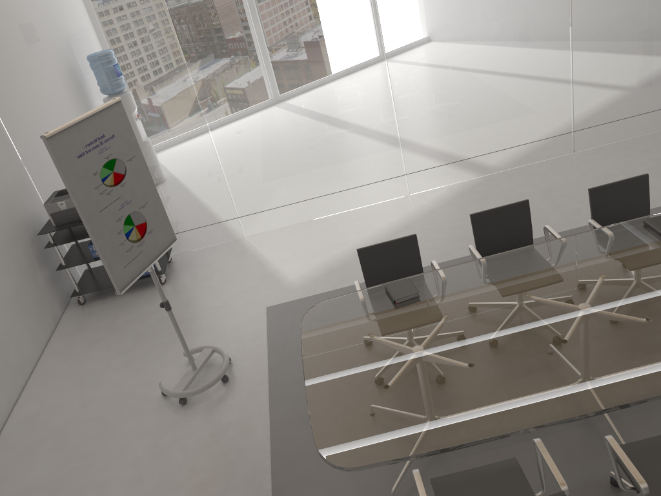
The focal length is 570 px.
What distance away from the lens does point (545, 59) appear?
19.1ft

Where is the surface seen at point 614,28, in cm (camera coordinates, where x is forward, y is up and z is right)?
(575, 220, 286)

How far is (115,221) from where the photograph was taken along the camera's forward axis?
358 cm

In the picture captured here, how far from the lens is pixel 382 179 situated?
6.22 meters

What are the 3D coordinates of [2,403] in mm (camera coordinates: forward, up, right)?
(4465, -1211, -2555)

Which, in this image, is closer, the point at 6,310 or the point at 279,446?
the point at 279,446

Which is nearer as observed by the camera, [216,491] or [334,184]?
[216,491]

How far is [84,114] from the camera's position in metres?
3.36

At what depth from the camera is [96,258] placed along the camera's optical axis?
18.4ft

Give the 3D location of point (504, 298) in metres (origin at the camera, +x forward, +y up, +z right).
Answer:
(3.21, -0.28, 0.98)

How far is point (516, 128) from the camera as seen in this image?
20.1 feet

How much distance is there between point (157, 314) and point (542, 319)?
3.61 metres

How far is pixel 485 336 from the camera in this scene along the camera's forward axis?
2.97m

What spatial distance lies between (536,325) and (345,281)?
2.33 metres

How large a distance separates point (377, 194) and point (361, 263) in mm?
2489

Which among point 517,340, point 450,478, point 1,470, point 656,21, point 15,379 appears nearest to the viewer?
point 450,478

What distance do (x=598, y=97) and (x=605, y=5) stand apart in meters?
0.91

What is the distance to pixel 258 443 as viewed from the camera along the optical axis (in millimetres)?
3662

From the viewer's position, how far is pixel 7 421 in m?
4.44

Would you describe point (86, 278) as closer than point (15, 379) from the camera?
No

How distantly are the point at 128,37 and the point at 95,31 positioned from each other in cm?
29

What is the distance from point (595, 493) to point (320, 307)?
1763 millimetres

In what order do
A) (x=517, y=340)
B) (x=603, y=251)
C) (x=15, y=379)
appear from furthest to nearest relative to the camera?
(x=15, y=379)
(x=603, y=251)
(x=517, y=340)
